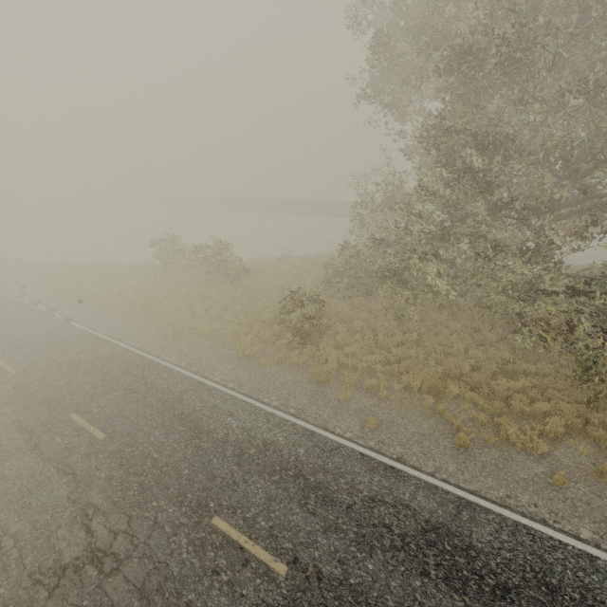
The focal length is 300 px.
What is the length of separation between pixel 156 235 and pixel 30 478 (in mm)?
32772

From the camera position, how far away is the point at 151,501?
8.24 metres

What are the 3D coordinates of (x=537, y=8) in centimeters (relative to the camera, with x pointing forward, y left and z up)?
(658, -507, 640)

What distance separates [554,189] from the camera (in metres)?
10.6

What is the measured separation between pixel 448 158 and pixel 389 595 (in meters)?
11.2

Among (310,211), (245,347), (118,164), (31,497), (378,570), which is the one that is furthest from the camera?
(118,164)

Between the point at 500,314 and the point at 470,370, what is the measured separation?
15.5 ft

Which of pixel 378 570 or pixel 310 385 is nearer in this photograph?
pixel 378 570

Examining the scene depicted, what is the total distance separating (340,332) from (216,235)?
2478 cm

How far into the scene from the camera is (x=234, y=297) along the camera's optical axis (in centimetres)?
1878

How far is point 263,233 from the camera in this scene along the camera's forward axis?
111ft

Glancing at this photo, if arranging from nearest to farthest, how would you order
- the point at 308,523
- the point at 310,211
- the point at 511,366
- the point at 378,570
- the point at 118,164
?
the point at 378,570, the point at 308,523, the point at 511,366, the point at 310,211, the point at 118,164

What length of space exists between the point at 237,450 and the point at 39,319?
17.0m

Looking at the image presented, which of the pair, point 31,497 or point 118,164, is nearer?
point 31,497

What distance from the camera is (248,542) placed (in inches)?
284

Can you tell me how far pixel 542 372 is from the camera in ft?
37.8

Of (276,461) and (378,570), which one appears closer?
(378,570)

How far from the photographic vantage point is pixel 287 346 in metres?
14.4

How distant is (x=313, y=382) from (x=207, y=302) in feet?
31.0

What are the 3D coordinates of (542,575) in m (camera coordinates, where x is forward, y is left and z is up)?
(6.32, -4.99, -5.66)

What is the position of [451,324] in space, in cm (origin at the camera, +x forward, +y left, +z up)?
(1445, -707, -102)
